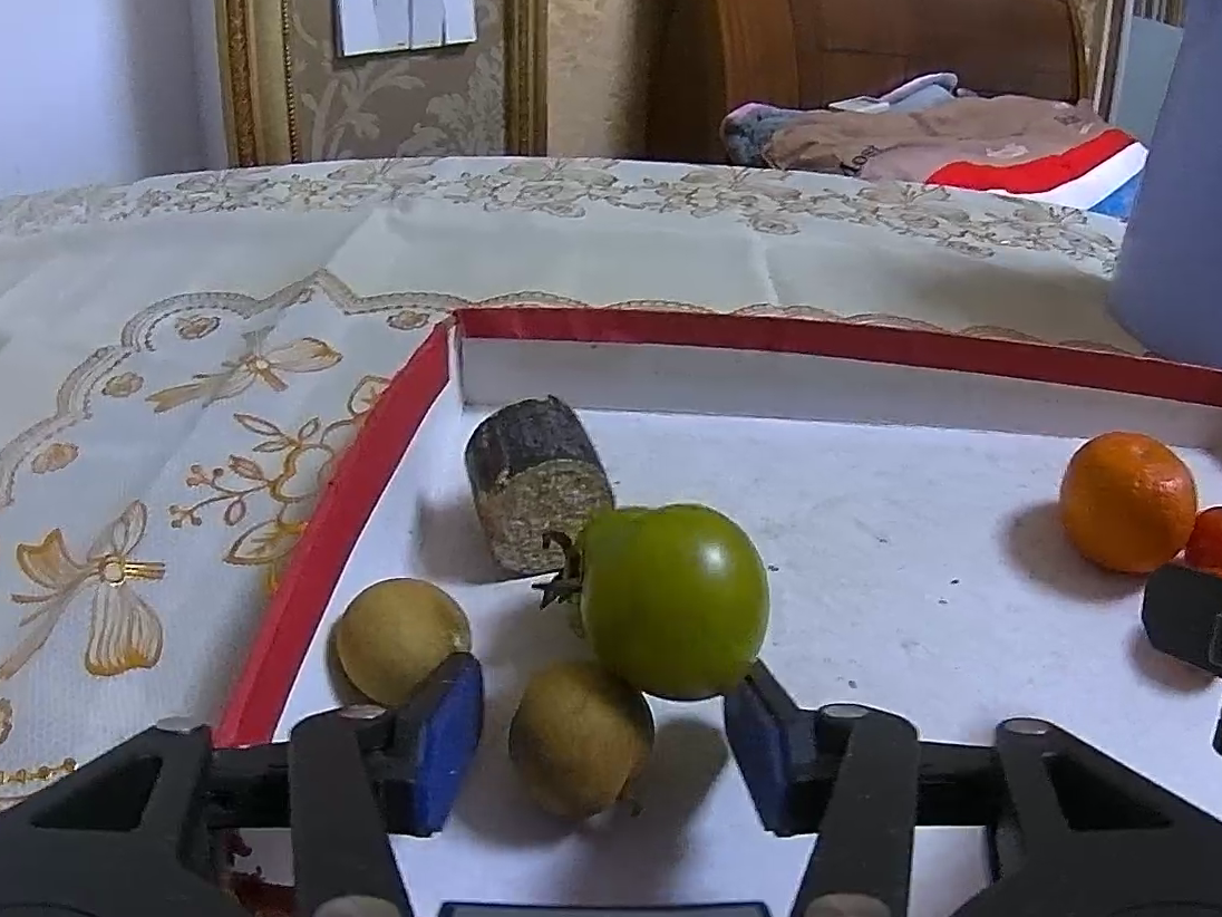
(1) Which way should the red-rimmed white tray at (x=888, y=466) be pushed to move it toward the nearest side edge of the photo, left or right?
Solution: right
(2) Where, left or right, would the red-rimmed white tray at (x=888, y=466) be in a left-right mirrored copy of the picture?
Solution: left
